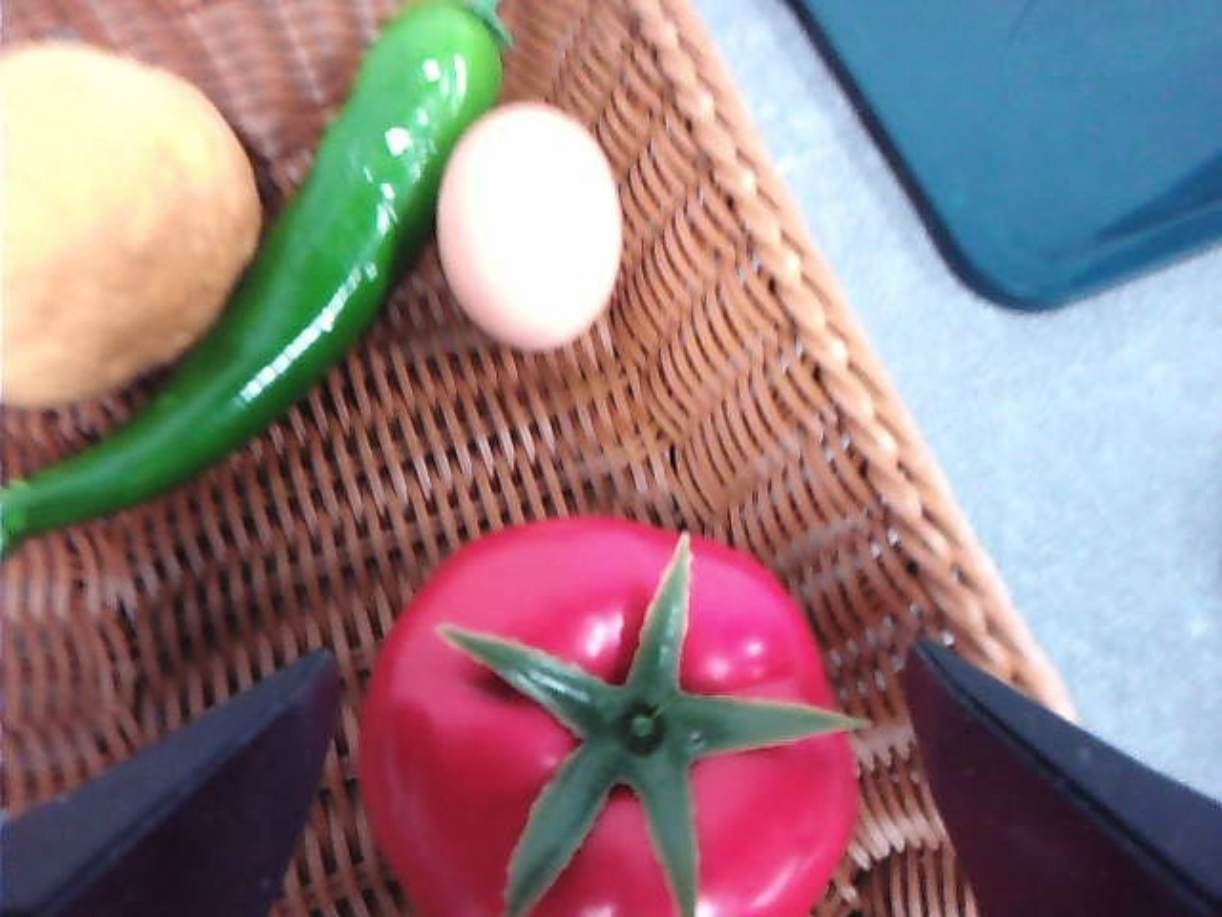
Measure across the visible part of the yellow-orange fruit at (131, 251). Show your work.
Actual size ≈ 6.8 cm
Opposite edges: (131, 58), (131, 381)
Size in the image = 381 − 58 = 323 px
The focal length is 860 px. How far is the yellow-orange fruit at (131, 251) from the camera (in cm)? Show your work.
Distance from the camera = focal length × actual size ÷ size in the image = 860 × 6.8 ÷ 323 = 18.1 cm
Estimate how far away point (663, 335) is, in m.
0.21
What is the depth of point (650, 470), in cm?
21.8
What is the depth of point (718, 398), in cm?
20.0
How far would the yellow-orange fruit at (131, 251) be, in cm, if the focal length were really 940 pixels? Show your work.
Distance from the camera = focal length × actual size ÷ size in the image = 940 × 6.8 ÷ 323 = 19.8 cm
